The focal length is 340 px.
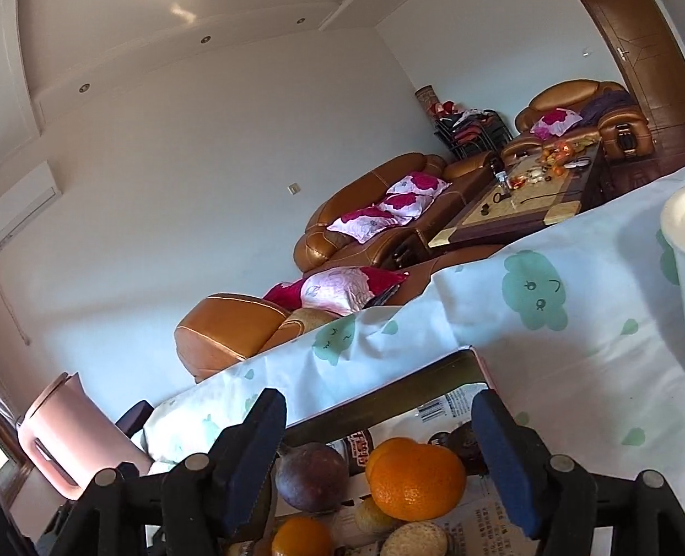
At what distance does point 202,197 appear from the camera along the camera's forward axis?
249.6cm

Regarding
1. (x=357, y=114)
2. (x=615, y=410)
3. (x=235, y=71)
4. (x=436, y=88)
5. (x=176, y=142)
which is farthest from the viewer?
(x=436, y=88)

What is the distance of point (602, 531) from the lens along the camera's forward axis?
0.083m

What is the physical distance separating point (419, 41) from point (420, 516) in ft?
16.137

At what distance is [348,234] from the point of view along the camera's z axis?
255.2 cm

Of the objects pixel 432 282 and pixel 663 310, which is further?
pixel 432 282

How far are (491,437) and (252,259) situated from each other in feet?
8.860

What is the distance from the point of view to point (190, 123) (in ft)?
8.167

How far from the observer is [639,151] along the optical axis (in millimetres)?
1914

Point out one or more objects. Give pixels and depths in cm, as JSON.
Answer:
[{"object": "tray", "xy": [401, 392], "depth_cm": 22.2}]

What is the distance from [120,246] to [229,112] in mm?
1501

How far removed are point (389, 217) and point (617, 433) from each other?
2.456 meters

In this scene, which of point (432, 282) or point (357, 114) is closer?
point (432, 282)

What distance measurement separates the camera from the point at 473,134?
11.351 ft

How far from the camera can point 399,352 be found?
0.819ft

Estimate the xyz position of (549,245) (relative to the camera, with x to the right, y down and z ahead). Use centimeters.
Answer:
(14.9, -2.7, 21.3)

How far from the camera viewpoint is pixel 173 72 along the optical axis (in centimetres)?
239.7

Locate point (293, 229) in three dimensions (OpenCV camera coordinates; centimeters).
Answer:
(-42.6, -42.3, 289.7)
